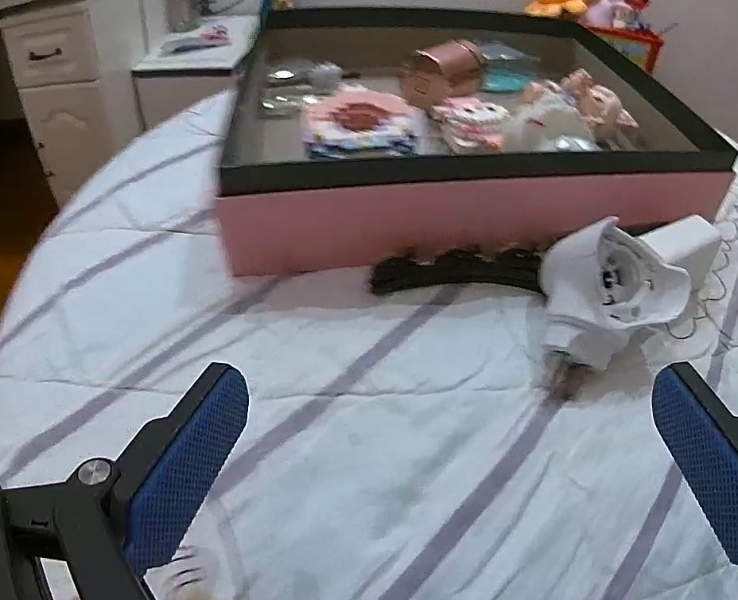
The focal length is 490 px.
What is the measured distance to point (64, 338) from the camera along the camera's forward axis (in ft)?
0.64

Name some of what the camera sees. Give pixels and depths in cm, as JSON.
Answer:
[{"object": "rose-gold tin", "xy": [441, 72], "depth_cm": 29.5}, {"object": "bed", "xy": [378, 418], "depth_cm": 18.0}, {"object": "big shallow box", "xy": [473, 219], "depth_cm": 21.9}]

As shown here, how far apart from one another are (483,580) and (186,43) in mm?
1323

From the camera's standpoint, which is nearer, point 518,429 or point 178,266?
point 518,429

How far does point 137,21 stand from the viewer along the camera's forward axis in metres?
1.03

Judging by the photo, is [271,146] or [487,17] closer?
[271,146]

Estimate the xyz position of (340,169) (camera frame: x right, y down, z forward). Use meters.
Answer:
(-0.012, -0.053, 0.195)

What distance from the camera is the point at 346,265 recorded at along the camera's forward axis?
9.09 inches

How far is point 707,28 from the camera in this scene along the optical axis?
111.9 cm

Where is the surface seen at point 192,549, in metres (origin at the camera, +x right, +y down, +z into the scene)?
(-0.061, 0.084, 0.142)

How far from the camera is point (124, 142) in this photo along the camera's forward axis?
112.3 cm

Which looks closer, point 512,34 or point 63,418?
point 63,418

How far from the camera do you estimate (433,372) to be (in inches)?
7.62

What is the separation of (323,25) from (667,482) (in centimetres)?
38.3

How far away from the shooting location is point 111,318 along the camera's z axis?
8.05 inches

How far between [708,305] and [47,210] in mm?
1717

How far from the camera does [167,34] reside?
46.85 inches

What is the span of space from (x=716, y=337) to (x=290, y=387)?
201 millimetres
